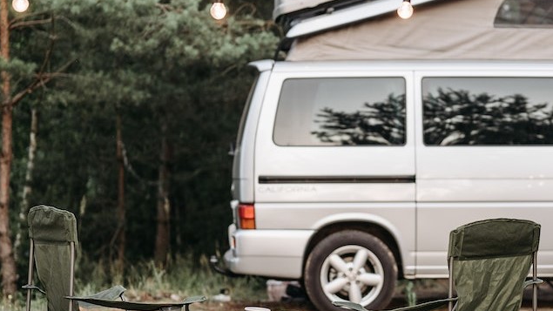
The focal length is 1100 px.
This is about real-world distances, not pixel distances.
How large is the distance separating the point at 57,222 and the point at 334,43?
13.3ft

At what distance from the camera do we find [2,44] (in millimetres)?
11624

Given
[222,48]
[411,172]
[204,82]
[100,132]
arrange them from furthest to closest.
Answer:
[100,132] → [204,82] → [222,48] → [411,172]

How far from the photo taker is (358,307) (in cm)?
502

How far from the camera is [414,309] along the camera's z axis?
4900 millimetres

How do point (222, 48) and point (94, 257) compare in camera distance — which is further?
point (94, 257)

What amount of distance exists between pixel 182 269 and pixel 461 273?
742 cm

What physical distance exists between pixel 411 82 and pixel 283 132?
3.51 feet

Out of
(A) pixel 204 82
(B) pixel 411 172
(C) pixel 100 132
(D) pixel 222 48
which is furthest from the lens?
(C) pixel 100 132

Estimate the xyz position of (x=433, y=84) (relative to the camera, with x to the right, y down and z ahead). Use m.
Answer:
(1.22, -0.55, 8.49)

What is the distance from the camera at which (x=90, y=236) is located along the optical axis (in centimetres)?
1631

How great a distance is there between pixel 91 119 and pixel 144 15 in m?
5.26

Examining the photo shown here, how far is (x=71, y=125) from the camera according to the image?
53.1ft

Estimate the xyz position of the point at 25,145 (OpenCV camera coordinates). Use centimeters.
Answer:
(-364, -14, 1631)

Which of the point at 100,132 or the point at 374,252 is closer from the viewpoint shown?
the point at 374,252

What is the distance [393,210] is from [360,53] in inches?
50.7

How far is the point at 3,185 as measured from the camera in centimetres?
1159

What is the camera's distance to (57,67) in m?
13.0

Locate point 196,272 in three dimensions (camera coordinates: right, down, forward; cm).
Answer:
(-90, 132, 1247)

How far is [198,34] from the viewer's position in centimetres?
1131

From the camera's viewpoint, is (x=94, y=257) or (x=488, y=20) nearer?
(x=488, y=20)

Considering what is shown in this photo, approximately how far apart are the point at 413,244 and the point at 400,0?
1.93m

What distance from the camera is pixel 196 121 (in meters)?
15.6
